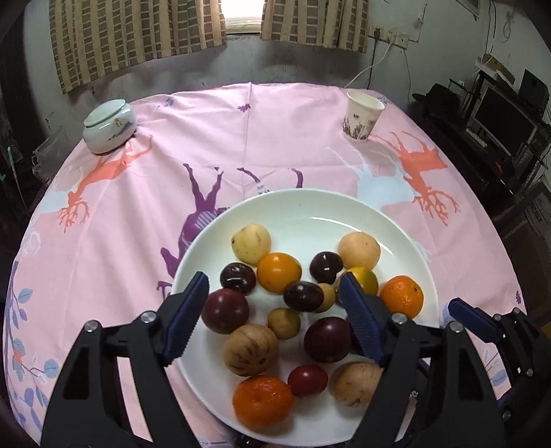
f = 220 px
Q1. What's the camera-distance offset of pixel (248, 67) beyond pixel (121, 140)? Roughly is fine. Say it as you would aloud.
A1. forty-seven centimetres

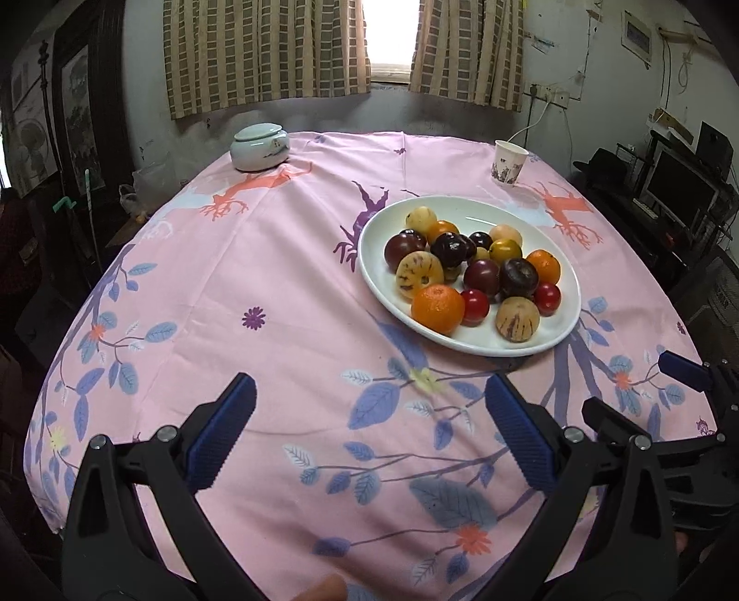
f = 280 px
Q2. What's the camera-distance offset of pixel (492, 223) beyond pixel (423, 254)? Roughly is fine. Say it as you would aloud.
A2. eleven centimetres

